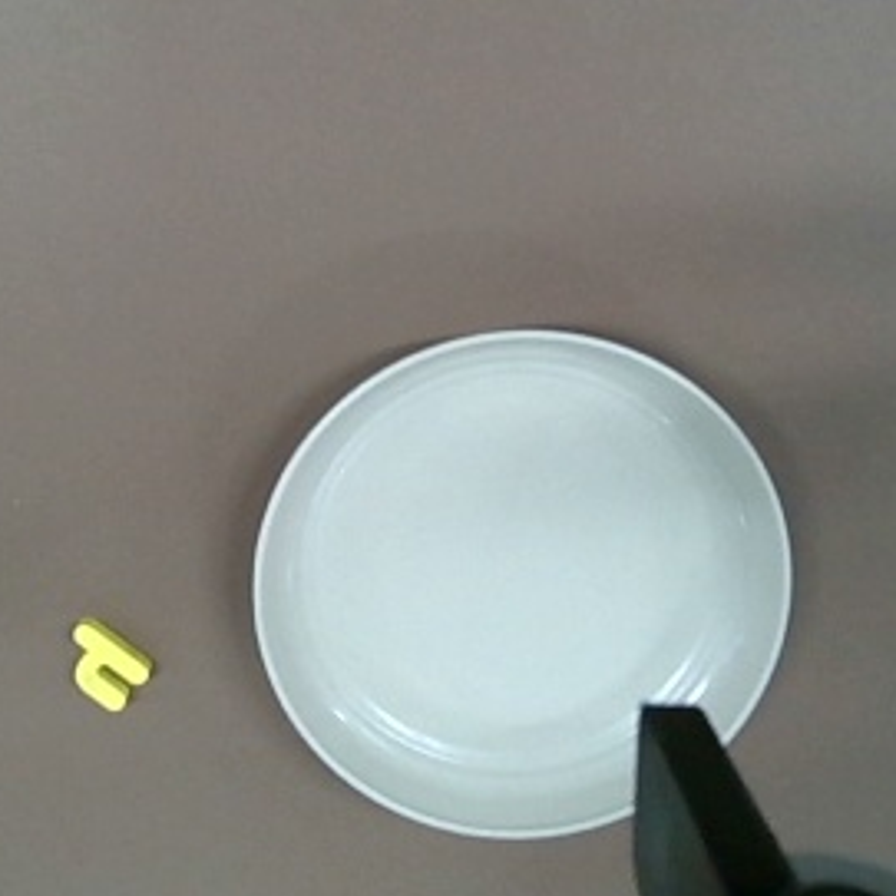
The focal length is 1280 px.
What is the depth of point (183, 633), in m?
0.497
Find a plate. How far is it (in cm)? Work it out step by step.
Pixel: (527, 540)
Endpoints: (308, 738), (732, 421)
Size in the image = sqrt((732 - 308)^2 + (738 - 421)^2) = 529 px
Physical size ≈ 19.8 cm
Depth = focal length * physical size / size in the image = 1280 * 19.8 / 529 = 47.9 cm
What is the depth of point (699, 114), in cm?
46.5
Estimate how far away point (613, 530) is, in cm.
48.7
